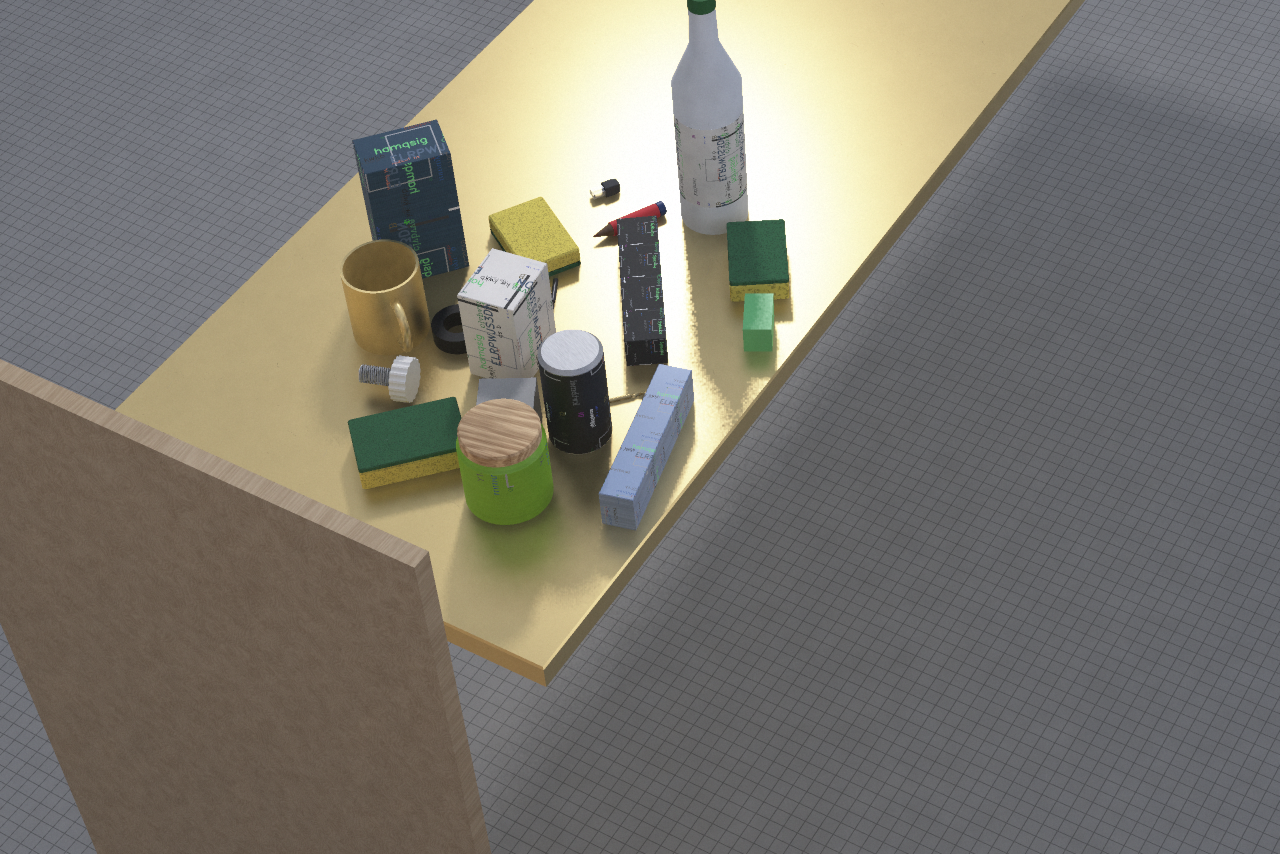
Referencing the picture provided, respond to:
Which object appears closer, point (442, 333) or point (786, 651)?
point (442, 333)

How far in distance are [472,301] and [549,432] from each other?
0.511 ft

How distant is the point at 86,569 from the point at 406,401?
38.4cm

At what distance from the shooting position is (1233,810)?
3101mm

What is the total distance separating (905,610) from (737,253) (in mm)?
937

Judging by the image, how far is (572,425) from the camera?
2405mm

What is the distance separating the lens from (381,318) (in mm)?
2523

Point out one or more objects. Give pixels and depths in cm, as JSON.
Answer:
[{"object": "sponge", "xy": [757, 259], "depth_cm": 258.1}, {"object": "box", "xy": [506, 315], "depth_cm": 243.8}]

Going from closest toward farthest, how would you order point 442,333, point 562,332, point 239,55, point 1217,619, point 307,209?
1. point 562,332
2. point 442,333
3. point 1217,619
4. point 307,209
5. point 239,55

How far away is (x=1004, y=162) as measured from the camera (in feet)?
13.168

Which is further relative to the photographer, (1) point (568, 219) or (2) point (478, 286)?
(1) point (568, 219)

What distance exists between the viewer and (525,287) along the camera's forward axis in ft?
8.039

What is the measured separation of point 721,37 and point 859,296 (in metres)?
0.982

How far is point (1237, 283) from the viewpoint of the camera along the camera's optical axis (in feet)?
12.381

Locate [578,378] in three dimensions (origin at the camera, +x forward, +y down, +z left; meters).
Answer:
(2.358, -0.048, 0.061)

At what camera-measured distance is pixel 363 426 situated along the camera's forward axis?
2.447 meters

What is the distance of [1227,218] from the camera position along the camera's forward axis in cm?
387.9

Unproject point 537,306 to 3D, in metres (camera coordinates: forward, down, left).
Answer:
(2.482, -0.125, 0.106)
